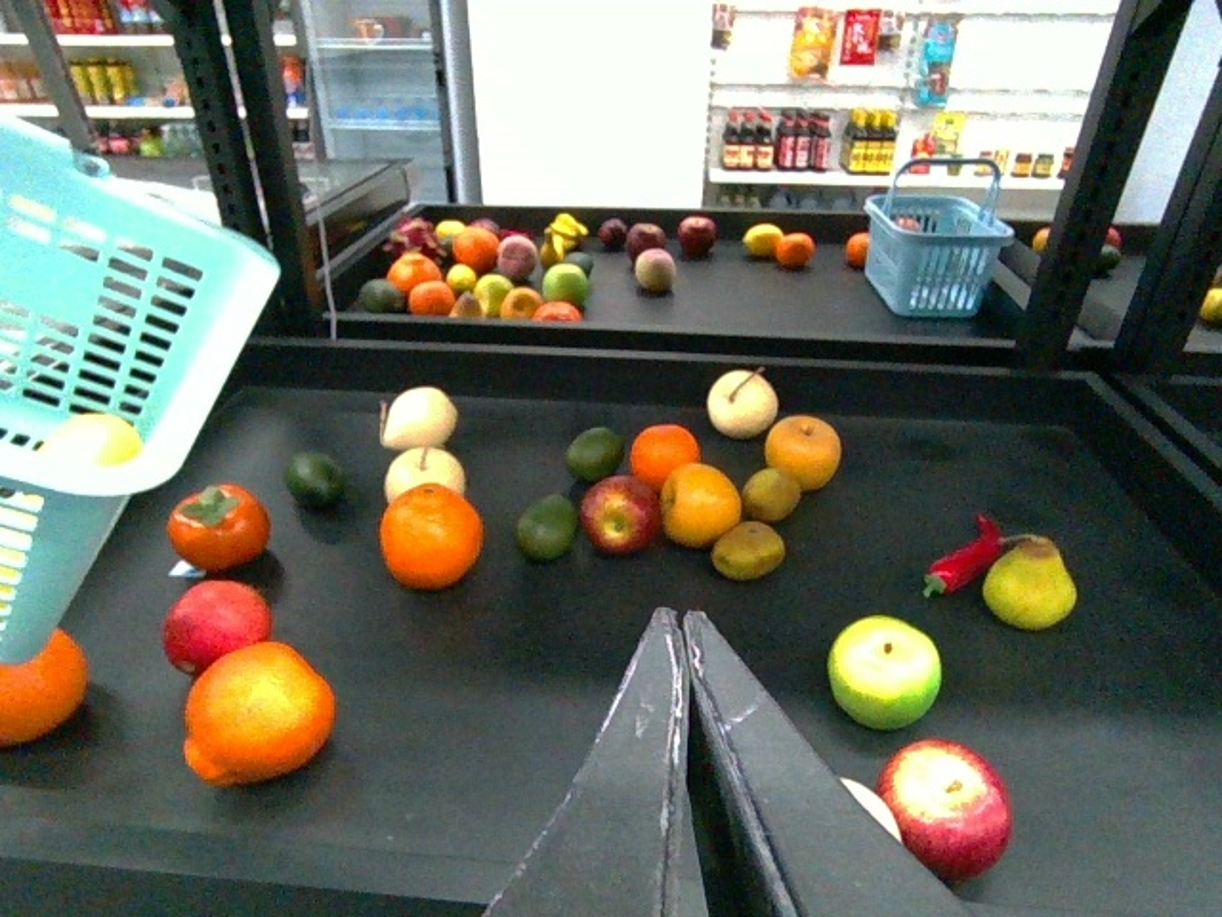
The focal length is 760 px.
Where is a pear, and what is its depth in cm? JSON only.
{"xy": [1032, 585], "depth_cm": 66.2}
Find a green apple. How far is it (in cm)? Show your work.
Position in the image: (884, 669)
Endpoints: (827, 673), (942, 673)
Size in the image = 942 - 827 = 115 px
Actual size ≈ 8.4 cm
Depth = focal length × actual size / size in the image = 760 × 8.4 / 115 = 55.5 cm
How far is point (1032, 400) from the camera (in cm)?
103.3
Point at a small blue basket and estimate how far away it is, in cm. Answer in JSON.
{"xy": [934, 251], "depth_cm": 137.6}
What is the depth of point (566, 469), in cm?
91.9
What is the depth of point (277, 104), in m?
0.931
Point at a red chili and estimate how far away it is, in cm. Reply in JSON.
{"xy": [967, 560], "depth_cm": 73.8}
